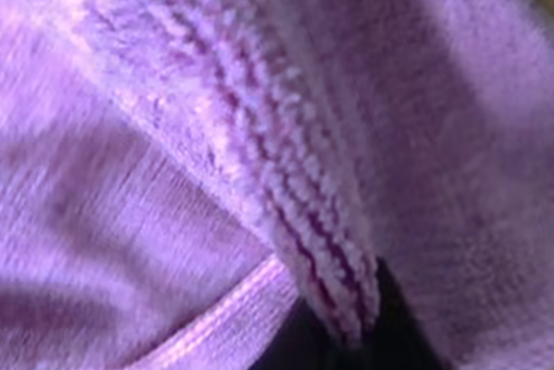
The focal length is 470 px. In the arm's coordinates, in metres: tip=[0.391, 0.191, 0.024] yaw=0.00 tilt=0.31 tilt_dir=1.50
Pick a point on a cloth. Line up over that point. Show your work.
Cloth: at (240, 90)
Where the gripper would land: (344, 241)
Error right in the picture ≈ -0.022 m
Error up in the picture ≈ 0.041 m
Picture right, in the arm's axes = (cos(yaw), sin(yaw)) = (cos(0.00), sin(0.00)) = (1.000, 0.000)
Picture up, in the arm's axes = (-sin(yaw), cos(yaw)) = (0.000, 1.000)
Move = error right × picture right + error up × picture up = -0.022 × (1.000, 0.000) + 0.041 × (0.000, 1.000) = (-0.022, 0.041) m
New position = tip + move = (0.391, 0.191) + (-0.022, 0.041) = (0.369, 0.232) m
Distance to move = √((-0.022)² + 0.041²) = 0.047 m
Already lined up (within 0.02 m)? 0.047 ≥ 0.02, so no
